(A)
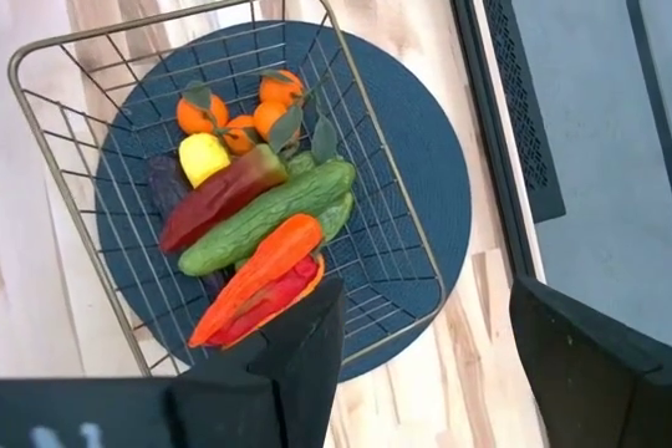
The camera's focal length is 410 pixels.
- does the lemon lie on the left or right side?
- Left
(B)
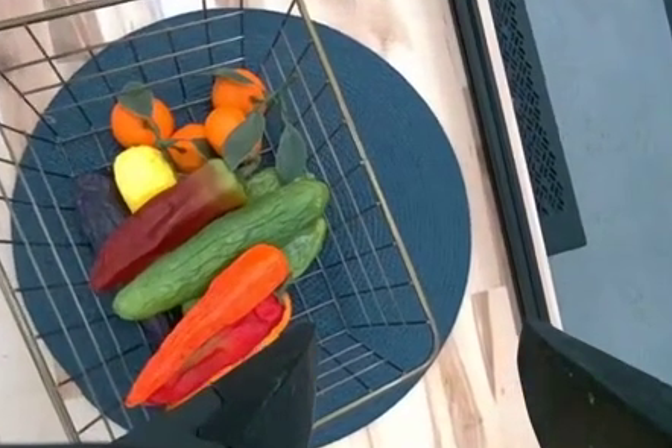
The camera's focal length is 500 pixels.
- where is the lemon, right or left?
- Left
